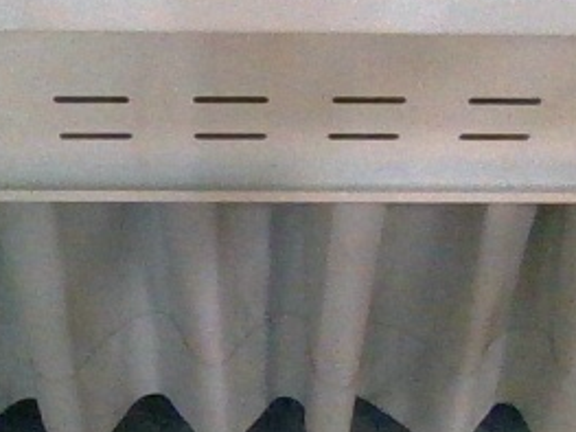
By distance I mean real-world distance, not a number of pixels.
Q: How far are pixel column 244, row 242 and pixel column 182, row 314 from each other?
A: I'd say 0.077 m.
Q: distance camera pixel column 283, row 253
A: Looks like 0.723 m.
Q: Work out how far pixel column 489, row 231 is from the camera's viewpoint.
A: The camera is 0.679 m from pixel column 489, row 231.
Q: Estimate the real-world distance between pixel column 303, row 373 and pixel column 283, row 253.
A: Estimated: 0.119 m.
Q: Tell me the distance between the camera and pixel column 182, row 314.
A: About 0.706 m from the camera.
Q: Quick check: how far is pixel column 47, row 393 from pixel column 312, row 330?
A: Approximately 0.229 m.
